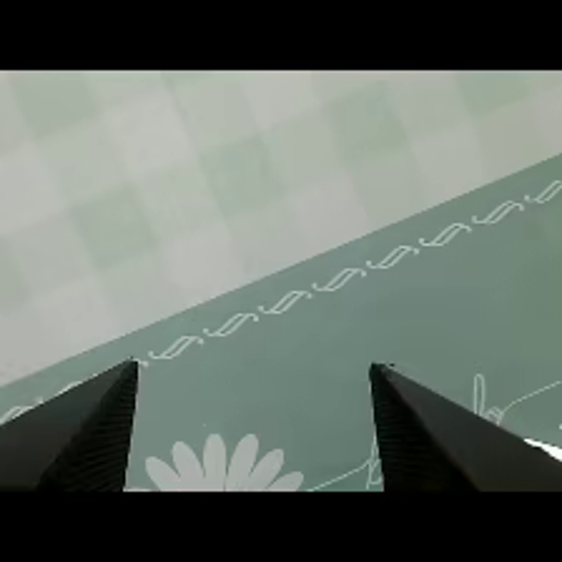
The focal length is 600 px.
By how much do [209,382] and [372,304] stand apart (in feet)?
0.35

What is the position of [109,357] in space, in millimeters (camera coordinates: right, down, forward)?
(-88, 39, 346)

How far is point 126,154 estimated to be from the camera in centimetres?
33.1

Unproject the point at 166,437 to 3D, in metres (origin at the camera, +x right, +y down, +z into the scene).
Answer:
(-0.056, 0.087, 0.356)

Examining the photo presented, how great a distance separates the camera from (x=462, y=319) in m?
0.37

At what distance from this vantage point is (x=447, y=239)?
0.36m

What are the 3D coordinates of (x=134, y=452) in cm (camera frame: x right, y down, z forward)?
(-7.5, 9.6, 35.4)

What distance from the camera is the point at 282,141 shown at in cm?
34.0

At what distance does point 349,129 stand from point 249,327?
0.13m

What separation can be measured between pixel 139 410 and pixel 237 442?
0.201 feet

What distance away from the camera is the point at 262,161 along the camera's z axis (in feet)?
1.12

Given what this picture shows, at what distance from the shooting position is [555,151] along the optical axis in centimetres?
36.0

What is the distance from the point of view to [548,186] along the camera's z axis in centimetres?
36.3

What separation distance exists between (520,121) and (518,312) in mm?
115

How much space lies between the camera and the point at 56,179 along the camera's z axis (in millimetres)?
329

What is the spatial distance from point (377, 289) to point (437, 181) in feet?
0.24

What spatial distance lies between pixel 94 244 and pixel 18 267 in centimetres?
4.3

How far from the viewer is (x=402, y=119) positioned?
34.6 cm
